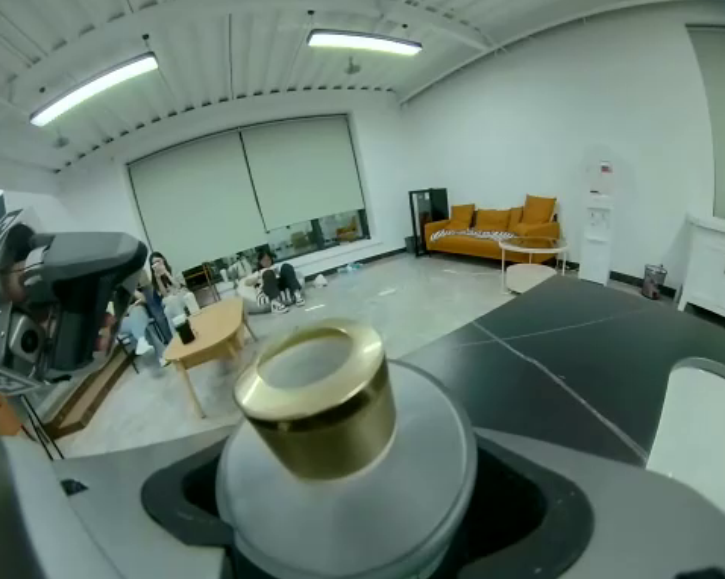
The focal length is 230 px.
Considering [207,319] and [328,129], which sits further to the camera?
[328,129]

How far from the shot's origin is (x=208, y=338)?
108.2 cm

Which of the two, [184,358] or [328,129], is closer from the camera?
[184,358]

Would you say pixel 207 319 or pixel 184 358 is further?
pixel 207 319

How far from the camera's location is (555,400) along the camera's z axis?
12.6 centimetres

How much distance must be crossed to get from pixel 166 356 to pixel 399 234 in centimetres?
394.6

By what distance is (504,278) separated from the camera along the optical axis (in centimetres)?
222.5

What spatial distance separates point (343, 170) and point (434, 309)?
2.948 meters

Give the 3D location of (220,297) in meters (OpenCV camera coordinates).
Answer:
(-2.112, 0.087, 3.075)

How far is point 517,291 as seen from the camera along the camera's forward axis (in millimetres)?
1839

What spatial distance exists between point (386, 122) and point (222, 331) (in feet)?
13.724

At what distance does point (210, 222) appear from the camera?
2972mm

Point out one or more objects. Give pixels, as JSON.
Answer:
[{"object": "gold cap", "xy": [314, 397]}, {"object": "frosted bottle", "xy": [345, 479]}]

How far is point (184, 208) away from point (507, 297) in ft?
13.625

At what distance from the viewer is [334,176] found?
3.638 m

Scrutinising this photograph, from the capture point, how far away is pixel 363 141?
3.540m

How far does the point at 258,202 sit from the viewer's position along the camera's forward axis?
324.2 centimetres

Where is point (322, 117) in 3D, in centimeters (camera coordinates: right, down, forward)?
(-61.8, -281.5, 329.3)
